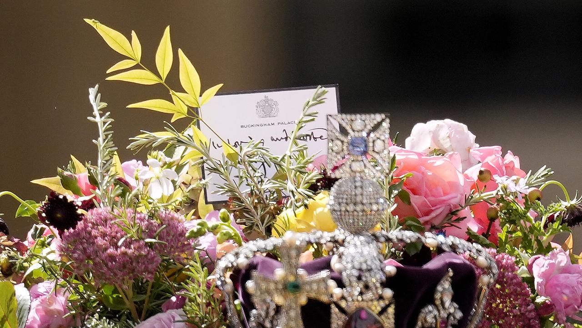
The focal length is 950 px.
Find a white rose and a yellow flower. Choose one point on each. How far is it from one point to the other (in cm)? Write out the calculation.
White rose: at (443, 139), depth ≈ 90.9 cm
Yellow flower: at (307, 217), depth ≈ 77.2 cm
Difference across the image ≈ 14.9 cm
Depth difference = 90.9 − 77.2 = 13.7 cm
Total distance = √(difference across the image² + depth difference²) = √(14.9² + 13.7²) = 20.2 cm
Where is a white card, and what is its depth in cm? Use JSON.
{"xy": [264, 123], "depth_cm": 90.0}
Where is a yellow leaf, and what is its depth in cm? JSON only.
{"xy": [164, 55], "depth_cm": 80.2}
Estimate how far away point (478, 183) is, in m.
0.875
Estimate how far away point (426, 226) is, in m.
0.818
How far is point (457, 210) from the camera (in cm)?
82.1
